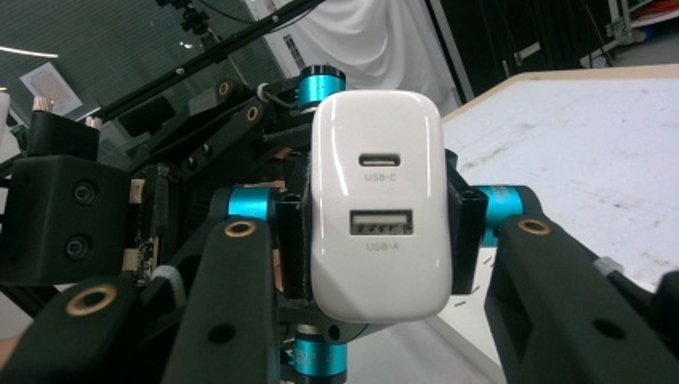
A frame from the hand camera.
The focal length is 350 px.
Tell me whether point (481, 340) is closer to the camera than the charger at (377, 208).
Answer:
no
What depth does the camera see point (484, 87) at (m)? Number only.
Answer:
1.884
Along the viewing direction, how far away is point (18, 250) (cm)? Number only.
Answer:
10.8
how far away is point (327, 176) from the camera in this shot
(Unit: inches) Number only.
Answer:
3.3
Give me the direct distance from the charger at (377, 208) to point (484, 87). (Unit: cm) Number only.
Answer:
204.4
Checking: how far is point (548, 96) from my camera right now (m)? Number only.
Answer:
0.508
